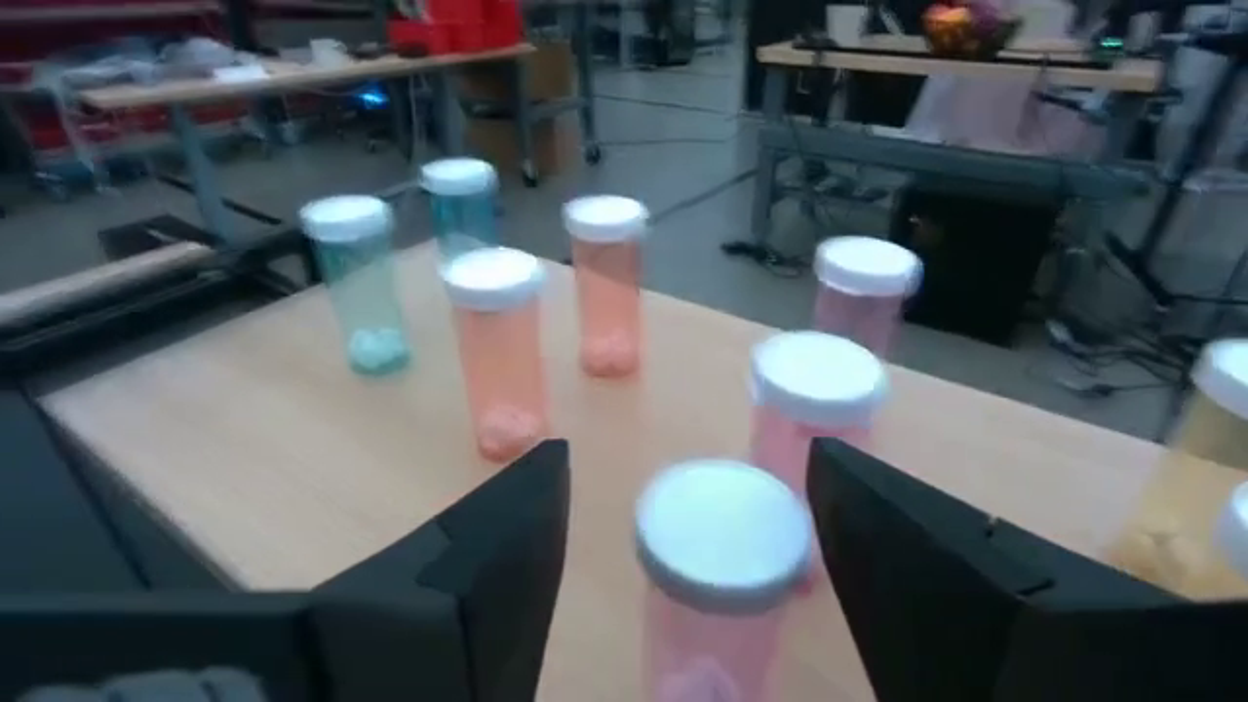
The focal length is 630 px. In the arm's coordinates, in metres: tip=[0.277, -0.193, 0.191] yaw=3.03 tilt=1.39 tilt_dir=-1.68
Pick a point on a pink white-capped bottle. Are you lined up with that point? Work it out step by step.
Pink white-capped bottle: pixel (726, 572)
Going straight down, the gripper lands at: (680, 665)
Error right in the picture ≈ 0.004 m
Error up in the picture ≈ -0.022 m (as if seen from straight overhead; perspective puts the point's pixel above the landing spot)
Picture right, in the arm's axes = (cos(yaw), sin(yaw)) = (cos(3.03), sin(3.03)) = (-0.994, 0.111)
Picture up, in the arm's axes = (-sin(yaw), cos(yaw)) = (-0.111, -0.994)
Move = error right × picture right + error up × picture up = 0.004 × (-0.994, 0.111) + (-0.022) × (-0.111, -0.994) = (-0.002, 0.022) m
New position = tip + move = (0.277, -0.193) + (-0.002, 0.022) = (0.275, -0.171) m
Distance to move = √((-0.002)² + 0.022²) = 0.022 m
Lined up (within 0.02 m)? 0.022 ≥ 0.02, so no
